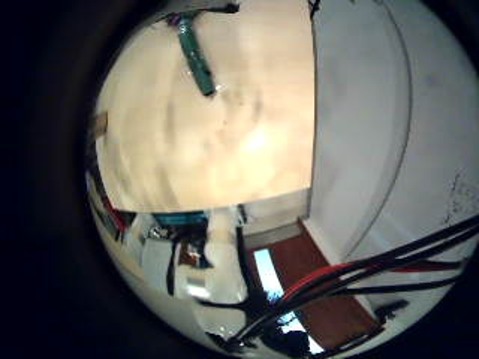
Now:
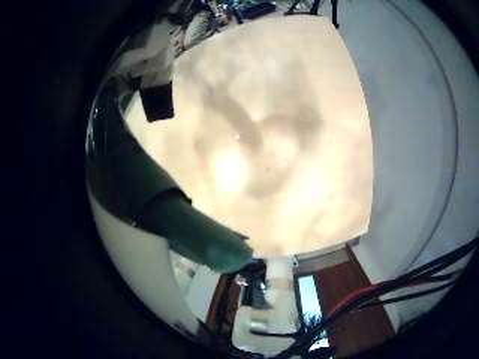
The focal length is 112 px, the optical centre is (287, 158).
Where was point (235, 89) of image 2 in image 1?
[200, 31]
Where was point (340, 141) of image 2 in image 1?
[282, 82]
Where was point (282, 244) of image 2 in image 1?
[220, 189]
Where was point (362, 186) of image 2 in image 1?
[302, 131]
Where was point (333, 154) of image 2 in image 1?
[273, 92]
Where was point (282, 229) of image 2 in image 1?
[219, 169]
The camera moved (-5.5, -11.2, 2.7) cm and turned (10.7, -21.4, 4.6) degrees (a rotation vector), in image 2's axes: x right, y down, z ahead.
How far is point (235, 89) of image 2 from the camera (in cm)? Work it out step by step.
Match in image 1: (200, 31)
Lens distortion: too large to triangulate
Depth by eye ~ 23.4 cm
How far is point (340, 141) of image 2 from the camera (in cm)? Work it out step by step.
Match in image 1: (282, 82)
Lens distortion: too large to triangulate
Depth by eye ~ 26.2 cm
